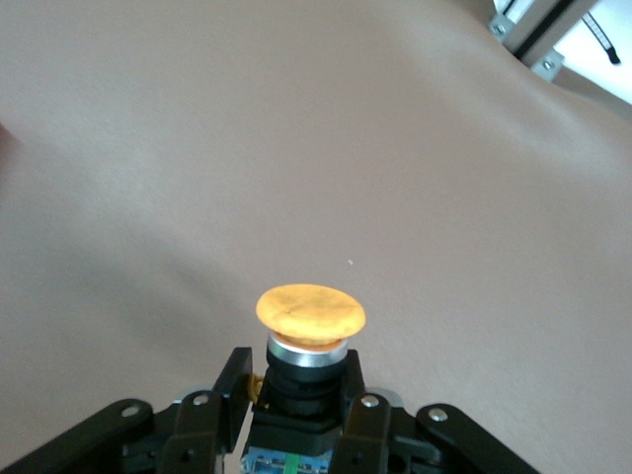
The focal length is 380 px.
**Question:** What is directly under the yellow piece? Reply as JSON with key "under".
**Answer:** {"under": "silver metal ring"}

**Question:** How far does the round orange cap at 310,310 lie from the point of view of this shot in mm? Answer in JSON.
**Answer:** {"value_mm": 132}

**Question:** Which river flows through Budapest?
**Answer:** The Danube flows through Budapest.

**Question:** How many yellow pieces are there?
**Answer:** Just one

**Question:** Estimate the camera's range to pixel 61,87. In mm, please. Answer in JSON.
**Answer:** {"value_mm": 327}

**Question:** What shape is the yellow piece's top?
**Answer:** Its top is round, like a disc.

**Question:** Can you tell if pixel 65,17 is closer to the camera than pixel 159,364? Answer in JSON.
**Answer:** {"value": false}

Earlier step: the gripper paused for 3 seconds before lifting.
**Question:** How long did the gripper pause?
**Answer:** 3 seconds

